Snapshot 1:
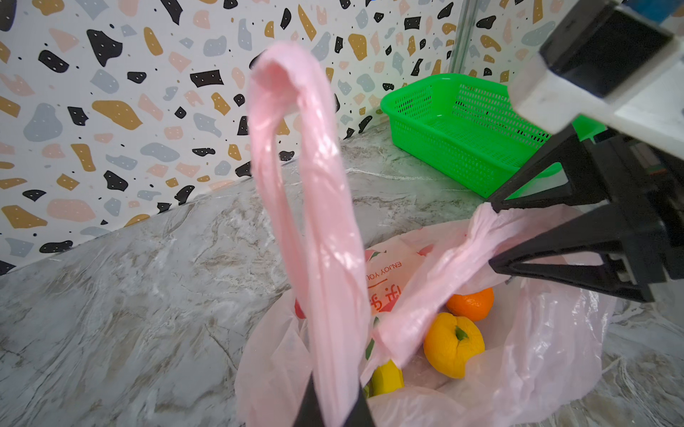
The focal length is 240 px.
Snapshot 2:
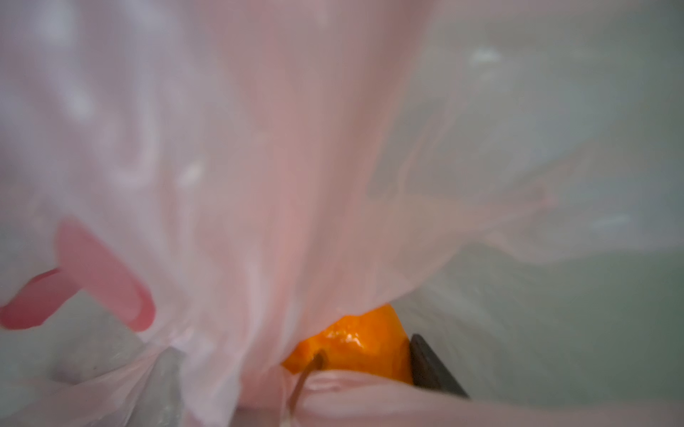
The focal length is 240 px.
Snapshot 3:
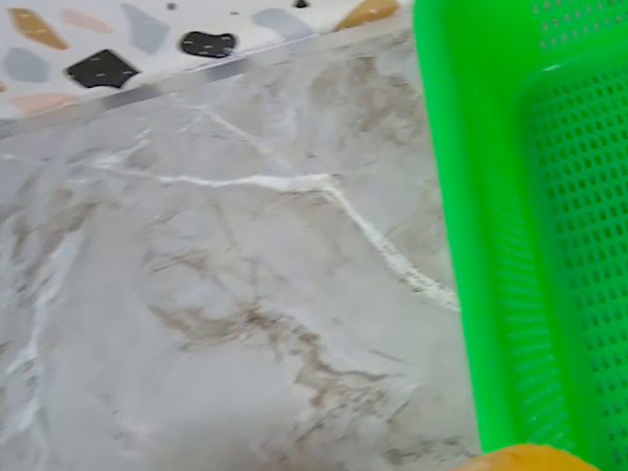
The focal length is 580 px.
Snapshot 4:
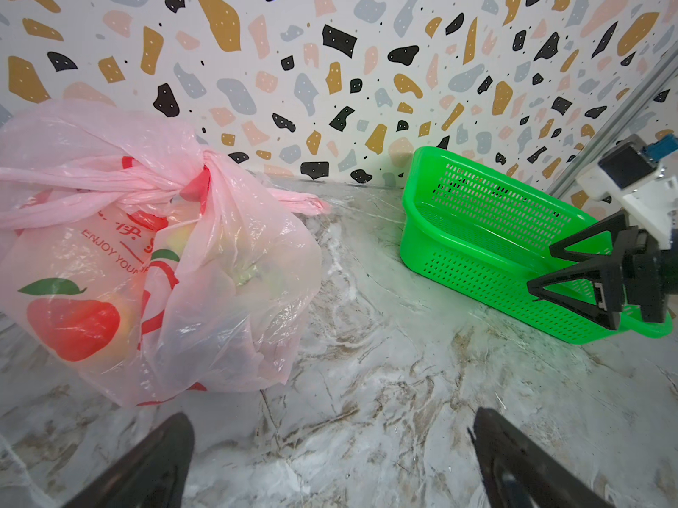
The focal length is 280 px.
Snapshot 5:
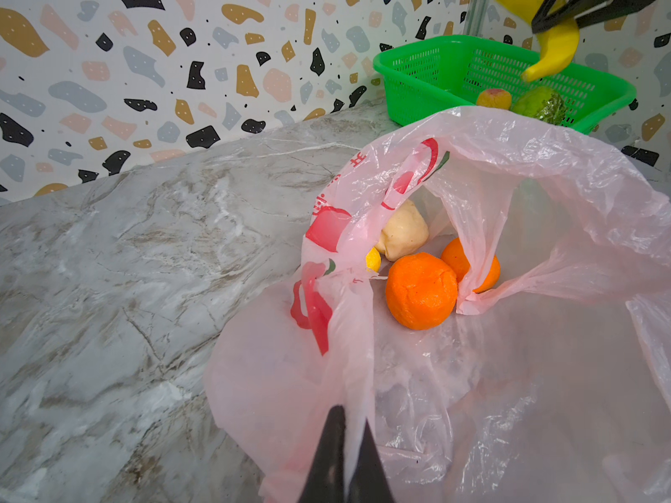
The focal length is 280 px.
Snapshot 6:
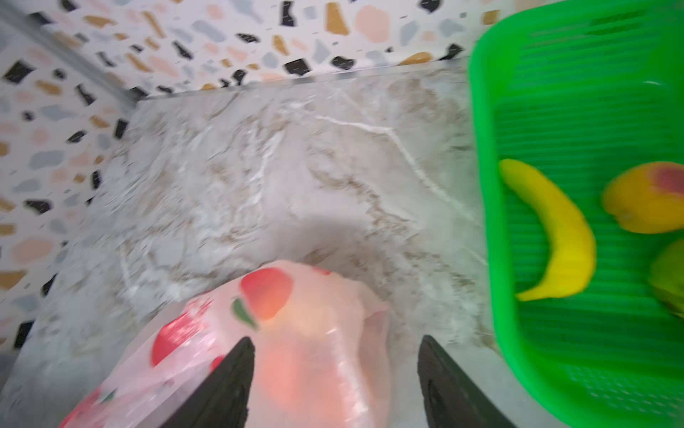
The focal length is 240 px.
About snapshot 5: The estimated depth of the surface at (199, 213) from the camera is 43 cm.
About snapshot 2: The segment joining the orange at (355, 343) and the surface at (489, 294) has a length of 15 cm.
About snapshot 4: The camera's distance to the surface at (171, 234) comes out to 23 cm.
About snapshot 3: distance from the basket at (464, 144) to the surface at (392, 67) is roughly 19 cm
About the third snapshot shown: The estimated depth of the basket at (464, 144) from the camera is 27 cm.
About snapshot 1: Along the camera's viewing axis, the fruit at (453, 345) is 25 cm out.
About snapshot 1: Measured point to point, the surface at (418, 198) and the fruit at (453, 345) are 29 cm apart.
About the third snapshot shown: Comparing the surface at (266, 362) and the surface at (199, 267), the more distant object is the surface at (199, 267).
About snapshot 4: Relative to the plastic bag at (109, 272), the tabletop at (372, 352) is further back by 10 cm.
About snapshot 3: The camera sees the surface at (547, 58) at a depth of 36 cm.
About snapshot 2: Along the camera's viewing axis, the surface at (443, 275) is 19 cm out.
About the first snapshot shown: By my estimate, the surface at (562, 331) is 20 cm from the camera.
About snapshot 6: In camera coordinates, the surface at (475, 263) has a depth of 29 cm.
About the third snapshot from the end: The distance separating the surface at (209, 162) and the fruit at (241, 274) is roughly 10 cm.
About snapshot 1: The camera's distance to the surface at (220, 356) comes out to 32 cm.
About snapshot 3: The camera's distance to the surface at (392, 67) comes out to 44 cm.
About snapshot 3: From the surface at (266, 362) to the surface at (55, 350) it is 17 cm.
